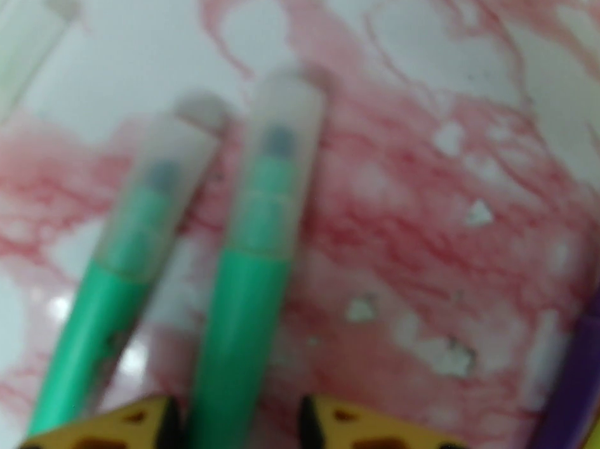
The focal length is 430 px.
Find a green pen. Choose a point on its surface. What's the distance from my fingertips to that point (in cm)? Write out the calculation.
Where the fingertips would meet: pixel (249, 420), depth ≈ 9.0 cm
Green pen: pixel (240, 309), depth ≈ 8.4 cm
Forward = object depth − fingertip depth = 8.4 − 9.0 = -0.6 cm
Right of the fingertips ≈ -0.2 cm
Down from the fingertips ≈ -2.9 cm
Distance = √(forward² + right² + down²) = √((-0.6)² + (-0.2)² + (-2.9)²) = 3.0 cm
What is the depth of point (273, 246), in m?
0.085
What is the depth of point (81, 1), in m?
0.100
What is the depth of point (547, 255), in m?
0.087
